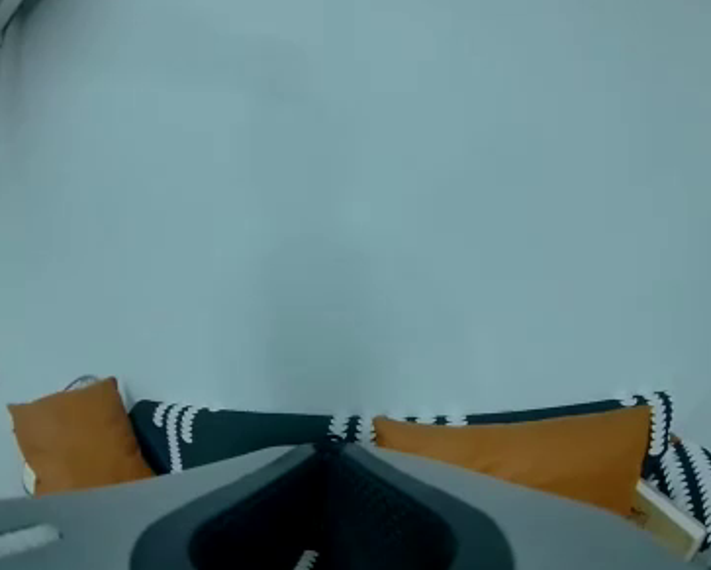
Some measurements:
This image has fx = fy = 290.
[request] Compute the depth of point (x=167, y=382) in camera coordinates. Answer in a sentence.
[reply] From where the picture was taken, point (x=167, y=382) is about 0.828 m away.
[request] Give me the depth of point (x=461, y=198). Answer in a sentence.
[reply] The picture puts point (x=461, y=198) at a depth of 0.599 m.
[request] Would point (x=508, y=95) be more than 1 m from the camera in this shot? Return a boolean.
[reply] false
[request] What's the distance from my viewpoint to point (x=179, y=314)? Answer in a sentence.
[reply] Point (x=179, y=314) appears at a camera distance of 0.784 m.
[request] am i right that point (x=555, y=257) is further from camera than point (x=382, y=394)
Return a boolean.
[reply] false
